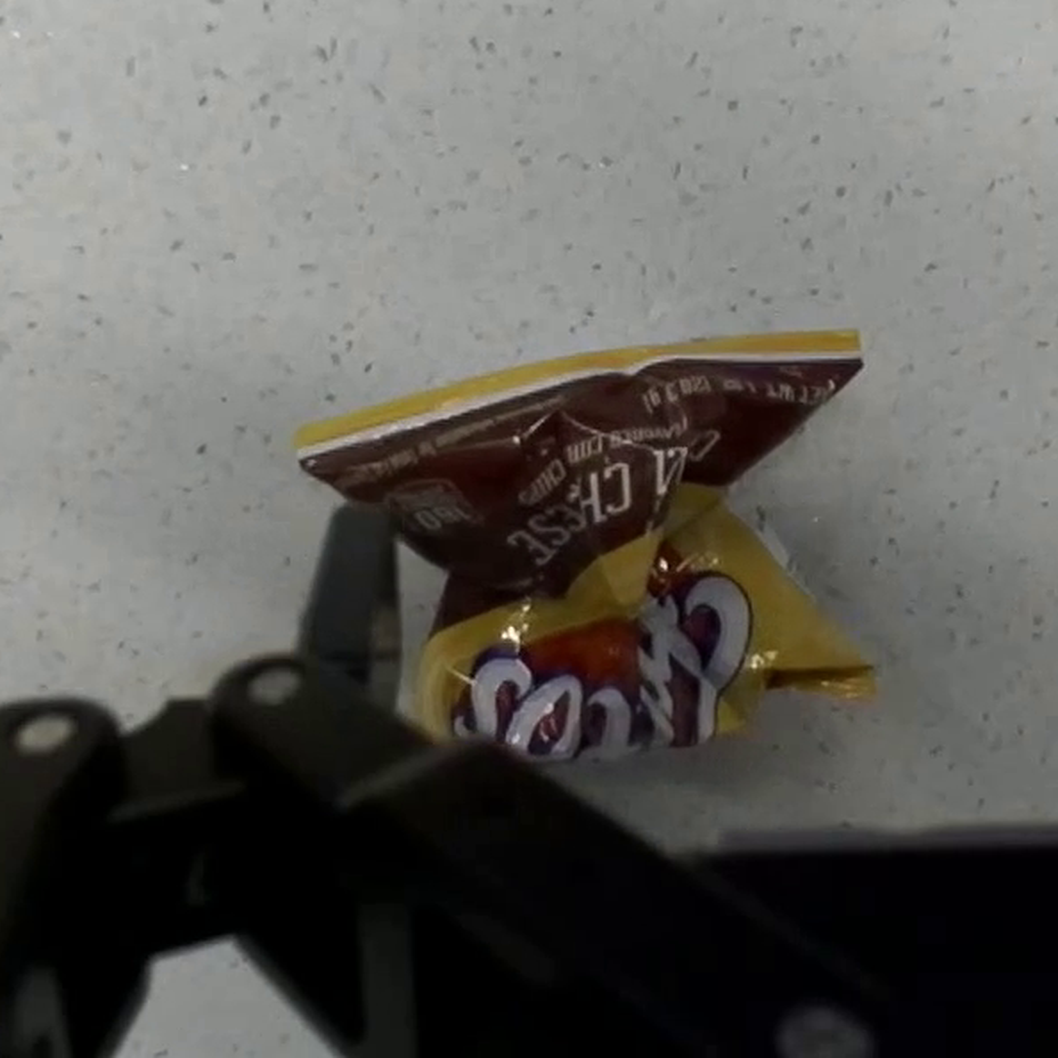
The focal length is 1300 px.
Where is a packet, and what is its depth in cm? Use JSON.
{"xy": [581, 490], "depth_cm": 26.7}
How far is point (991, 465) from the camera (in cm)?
34.1
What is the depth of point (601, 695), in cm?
28.2
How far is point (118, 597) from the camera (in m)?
0.33
